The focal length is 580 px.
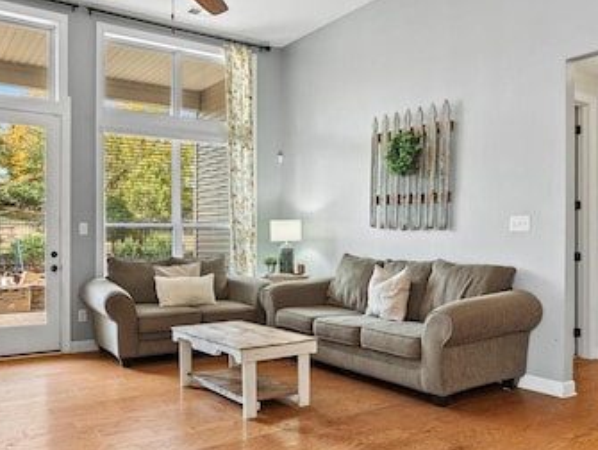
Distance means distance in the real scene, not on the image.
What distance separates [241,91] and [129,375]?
11.2 ft

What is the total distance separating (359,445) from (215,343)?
45.1 inches

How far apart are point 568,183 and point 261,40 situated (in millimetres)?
3899

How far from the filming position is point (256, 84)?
6.75m

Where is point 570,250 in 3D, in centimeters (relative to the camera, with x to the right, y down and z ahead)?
(186, 18, 405)

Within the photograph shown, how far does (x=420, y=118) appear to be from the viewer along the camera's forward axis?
16.7ft

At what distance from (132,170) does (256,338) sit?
2.89m

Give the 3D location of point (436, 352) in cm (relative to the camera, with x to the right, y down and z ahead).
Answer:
(86, 80, 364)

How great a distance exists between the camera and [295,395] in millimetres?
3784

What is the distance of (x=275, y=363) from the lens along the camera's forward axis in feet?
16.5

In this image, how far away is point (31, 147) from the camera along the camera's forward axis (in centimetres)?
528

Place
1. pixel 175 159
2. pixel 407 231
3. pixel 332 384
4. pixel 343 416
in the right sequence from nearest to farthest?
pixel 343 416
pixel 332 384
pixel 407 231
pixel 175 159

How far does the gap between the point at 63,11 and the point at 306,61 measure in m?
2.53

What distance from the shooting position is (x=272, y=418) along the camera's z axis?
342 centimetres

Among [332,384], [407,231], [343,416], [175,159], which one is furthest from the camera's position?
[175,159]

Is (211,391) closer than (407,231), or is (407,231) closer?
(211,391)

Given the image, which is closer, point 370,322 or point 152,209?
point 370,322

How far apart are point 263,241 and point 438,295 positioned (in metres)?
2.69

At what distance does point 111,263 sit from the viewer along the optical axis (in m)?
5.35

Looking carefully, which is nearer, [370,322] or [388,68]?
[370,322]

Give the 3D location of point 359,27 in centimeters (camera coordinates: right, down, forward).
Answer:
(59, -194, 581)

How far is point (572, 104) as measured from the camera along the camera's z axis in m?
4.11

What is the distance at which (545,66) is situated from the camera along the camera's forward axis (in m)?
4.19
